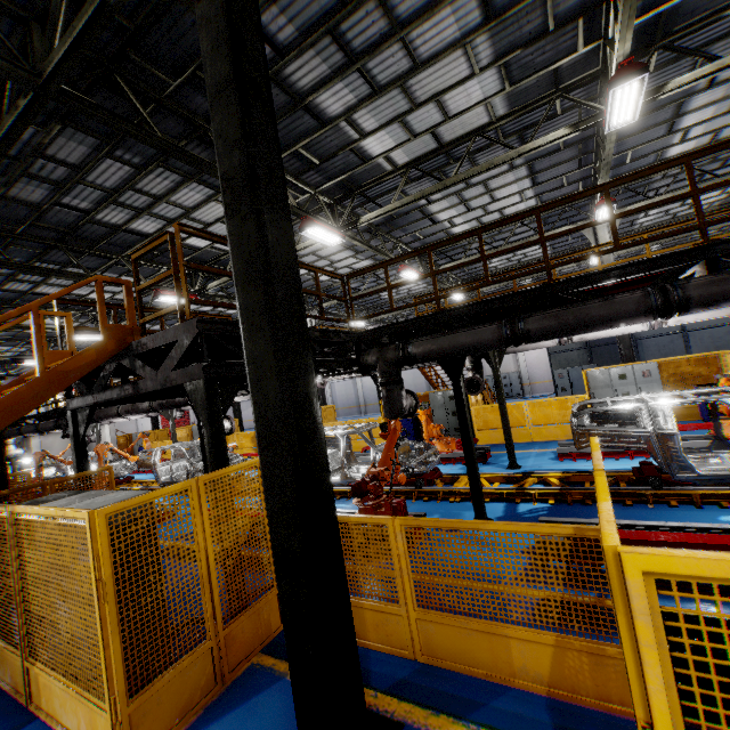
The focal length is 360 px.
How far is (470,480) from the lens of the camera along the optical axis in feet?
23.0

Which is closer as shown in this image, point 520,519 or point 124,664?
point 124,664

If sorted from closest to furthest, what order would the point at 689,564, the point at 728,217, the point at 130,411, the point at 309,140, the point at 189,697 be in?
the point at 689,564, the point at 189,697, the point at 728,217, the point at 309,140, the point at 130,411

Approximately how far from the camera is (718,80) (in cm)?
926

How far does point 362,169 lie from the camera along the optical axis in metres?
10.6

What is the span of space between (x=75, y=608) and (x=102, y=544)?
2.95 ft

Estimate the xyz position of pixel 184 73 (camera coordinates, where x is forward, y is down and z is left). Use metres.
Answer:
(6.68, -5.33, 3.31)

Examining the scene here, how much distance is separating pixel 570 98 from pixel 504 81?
70.0 inches

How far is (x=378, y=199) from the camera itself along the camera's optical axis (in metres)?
12.3

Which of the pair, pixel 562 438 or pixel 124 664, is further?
pixel 562 438

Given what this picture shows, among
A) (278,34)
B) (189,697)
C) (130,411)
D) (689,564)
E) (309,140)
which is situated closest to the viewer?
(689,564)

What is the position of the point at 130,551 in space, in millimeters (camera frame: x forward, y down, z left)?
(3463, 1769, 2224)

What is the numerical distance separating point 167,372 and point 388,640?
4364 mm

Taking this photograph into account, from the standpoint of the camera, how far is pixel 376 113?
335 inches

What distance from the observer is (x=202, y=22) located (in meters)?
3.26

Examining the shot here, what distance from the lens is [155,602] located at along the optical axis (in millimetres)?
3570

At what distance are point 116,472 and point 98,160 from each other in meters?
15.4

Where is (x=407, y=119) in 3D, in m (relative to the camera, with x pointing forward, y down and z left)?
(8.85, -5.96, -1.04)

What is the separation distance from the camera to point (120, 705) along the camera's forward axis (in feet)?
10.4

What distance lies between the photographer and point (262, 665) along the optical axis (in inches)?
165

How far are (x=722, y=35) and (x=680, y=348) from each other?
14.0 meters

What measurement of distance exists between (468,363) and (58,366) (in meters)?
9.55

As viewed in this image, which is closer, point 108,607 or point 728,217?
point 108,607
